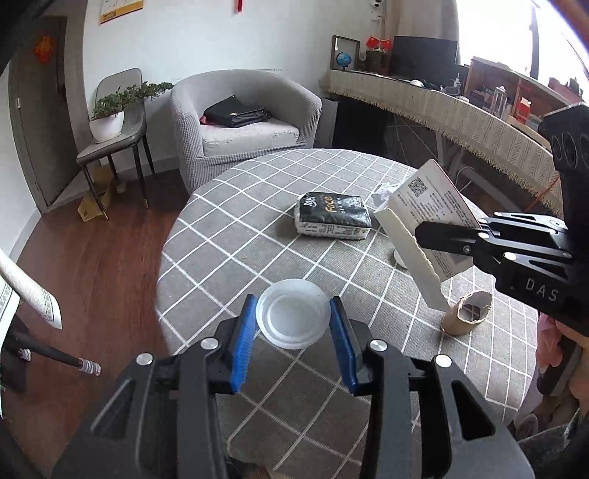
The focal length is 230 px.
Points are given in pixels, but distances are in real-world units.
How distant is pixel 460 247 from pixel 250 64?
161.3 cm

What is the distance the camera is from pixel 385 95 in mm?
929

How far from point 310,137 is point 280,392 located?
115.6cm

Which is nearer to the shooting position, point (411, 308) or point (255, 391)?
point (255, 391)

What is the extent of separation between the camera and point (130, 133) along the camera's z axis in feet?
2.818

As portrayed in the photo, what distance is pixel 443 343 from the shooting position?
14.1 cm

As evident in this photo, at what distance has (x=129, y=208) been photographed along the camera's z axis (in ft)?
3.551

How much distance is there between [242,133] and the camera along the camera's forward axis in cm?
93.2

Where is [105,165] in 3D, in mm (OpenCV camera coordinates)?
(-1306, -549, 1105)

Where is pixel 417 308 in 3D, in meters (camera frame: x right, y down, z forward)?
(0.106, 0.055, 0.166)

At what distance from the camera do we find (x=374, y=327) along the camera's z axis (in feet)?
0.506

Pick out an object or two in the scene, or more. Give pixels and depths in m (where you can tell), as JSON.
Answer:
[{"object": "clear plastic lid", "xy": [293, 319]}, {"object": "round table", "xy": [228, 236], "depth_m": 0.214}, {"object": "torn carton", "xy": [407, 240], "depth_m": 0.124}]

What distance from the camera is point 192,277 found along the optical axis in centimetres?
17.5

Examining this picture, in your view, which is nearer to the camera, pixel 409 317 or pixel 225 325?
pixel 225 325

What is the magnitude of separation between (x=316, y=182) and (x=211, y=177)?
31.92 inches

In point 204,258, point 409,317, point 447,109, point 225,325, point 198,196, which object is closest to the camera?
point 225,325

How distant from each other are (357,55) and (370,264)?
1838mm

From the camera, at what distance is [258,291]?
17.3 centimetres
